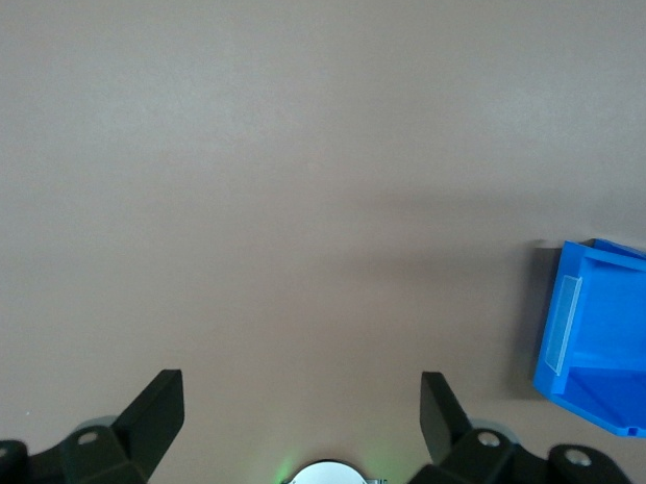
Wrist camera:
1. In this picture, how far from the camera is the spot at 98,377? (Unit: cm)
68.6 cm.
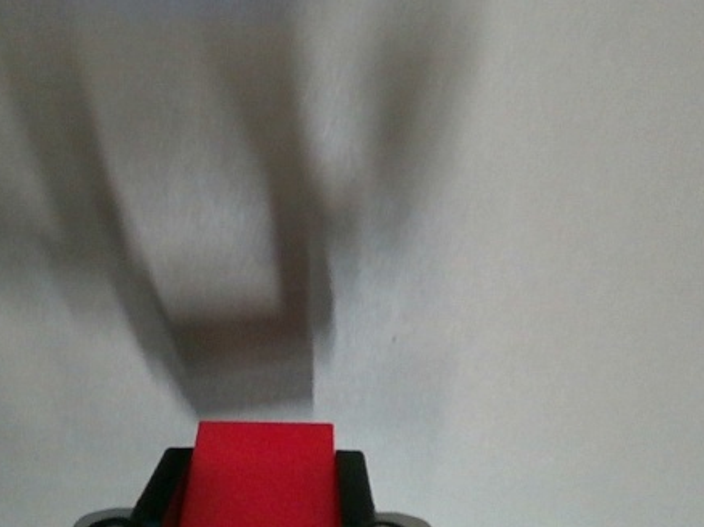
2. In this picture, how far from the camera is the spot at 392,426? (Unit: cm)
20.2 cm.
